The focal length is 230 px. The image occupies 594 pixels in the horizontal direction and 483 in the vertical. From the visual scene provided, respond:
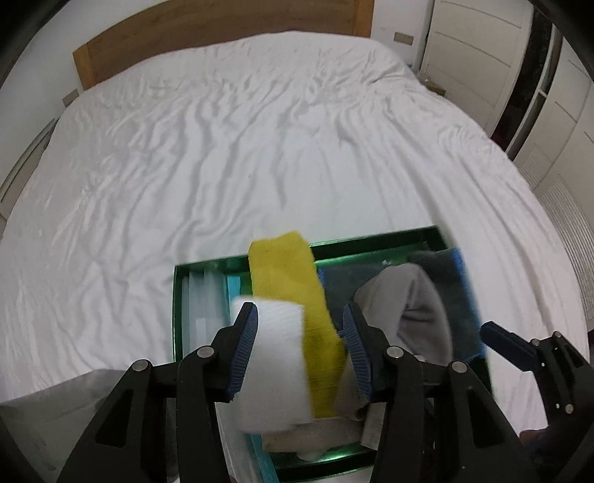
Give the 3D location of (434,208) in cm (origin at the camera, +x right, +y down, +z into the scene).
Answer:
(18.2, -5.5, 26.3)

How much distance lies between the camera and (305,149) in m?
0.321

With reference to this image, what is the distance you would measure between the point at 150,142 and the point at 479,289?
0.597 m

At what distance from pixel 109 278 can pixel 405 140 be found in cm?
51.0

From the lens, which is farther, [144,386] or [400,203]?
[400,203]

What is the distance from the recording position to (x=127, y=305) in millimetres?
195

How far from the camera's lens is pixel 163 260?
0.733 feet

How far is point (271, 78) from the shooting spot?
0.523m

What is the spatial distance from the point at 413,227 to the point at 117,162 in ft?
1.760

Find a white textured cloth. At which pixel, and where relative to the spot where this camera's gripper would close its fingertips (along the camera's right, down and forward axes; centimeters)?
(274,356), offset (-1.7, 4.1, 1.9)

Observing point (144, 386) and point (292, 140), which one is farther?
point (292, 140)

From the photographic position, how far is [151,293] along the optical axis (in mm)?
204

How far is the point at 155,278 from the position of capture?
0.697ft

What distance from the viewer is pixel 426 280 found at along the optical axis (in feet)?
0.534

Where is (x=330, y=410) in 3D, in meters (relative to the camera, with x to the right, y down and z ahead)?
(0.023, 0.115, 0.134)

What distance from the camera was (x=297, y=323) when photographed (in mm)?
164

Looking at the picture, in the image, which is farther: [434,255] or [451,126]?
[451,126]

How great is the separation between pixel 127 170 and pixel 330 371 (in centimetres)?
43.6

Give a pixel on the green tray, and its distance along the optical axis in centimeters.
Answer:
[371,239], 22.7 centimeters
